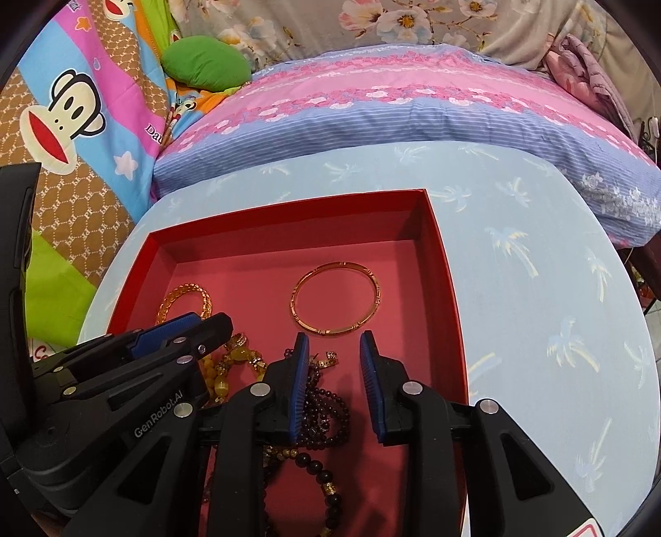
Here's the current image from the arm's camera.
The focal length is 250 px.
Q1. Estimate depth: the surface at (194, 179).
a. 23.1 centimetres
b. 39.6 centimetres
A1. b

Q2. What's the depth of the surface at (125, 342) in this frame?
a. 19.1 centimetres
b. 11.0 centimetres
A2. b

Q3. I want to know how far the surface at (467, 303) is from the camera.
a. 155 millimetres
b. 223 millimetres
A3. a

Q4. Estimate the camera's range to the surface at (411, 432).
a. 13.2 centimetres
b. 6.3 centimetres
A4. b

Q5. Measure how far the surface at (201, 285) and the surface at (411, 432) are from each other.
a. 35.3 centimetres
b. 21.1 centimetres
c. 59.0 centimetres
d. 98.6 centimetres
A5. b

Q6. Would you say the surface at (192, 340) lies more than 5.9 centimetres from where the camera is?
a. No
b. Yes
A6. b

